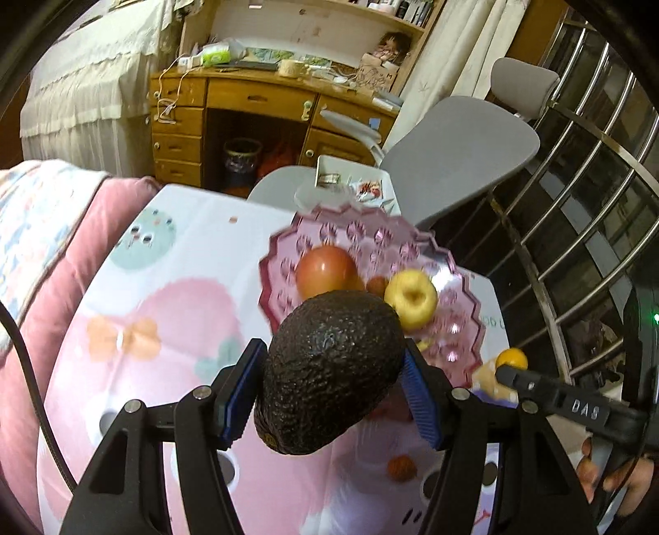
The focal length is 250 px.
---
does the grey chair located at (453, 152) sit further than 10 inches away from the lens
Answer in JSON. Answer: {"estimate": true}
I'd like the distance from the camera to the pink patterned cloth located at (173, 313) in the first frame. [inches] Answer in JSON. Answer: {"estimate_in": 9.7}
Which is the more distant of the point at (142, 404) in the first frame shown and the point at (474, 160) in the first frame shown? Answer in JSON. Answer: {"estimate": "point at (474, 160) in the first frame shown"}
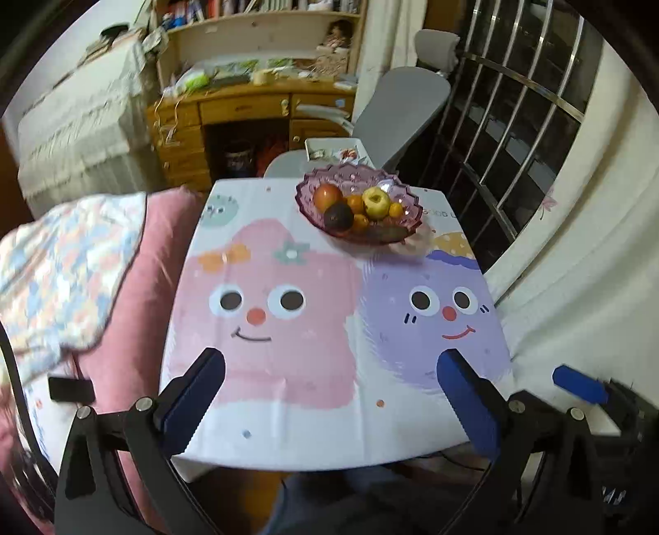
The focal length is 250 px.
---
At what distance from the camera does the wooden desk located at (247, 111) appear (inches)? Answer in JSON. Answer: {"estimate_in": 41.1}
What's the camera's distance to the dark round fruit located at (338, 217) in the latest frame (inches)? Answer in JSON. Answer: {"estimate_in": 17.1}
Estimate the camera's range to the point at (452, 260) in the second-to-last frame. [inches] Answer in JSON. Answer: {"estimate_in": 13.0}
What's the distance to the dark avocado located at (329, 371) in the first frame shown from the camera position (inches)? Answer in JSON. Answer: {"estimate_in": 3.3}
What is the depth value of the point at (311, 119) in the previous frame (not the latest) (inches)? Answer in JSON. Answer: {"estimate_in": 35.4}
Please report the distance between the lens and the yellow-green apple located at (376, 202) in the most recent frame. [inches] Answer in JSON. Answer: {"estimate_in": 21.0}
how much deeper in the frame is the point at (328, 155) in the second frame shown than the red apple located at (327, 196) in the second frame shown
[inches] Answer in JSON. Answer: {"estimate_in": 21.0}
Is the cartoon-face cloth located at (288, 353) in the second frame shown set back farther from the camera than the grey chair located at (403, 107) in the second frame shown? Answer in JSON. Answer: {"estimate": false}
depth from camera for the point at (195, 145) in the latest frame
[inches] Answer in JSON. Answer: {"estimate_in": 45.4}
